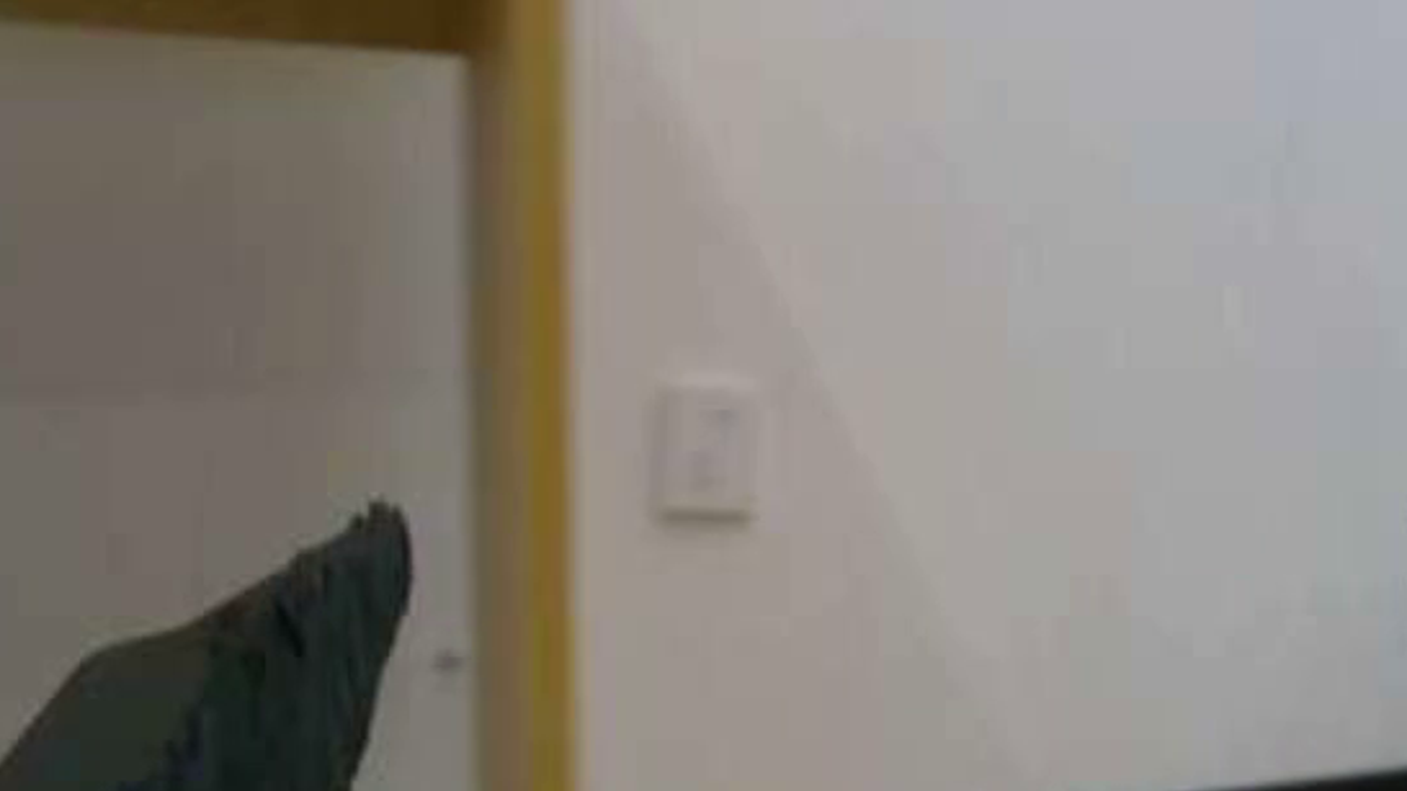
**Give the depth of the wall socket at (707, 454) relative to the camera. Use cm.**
111.7

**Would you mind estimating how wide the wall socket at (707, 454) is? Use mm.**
89

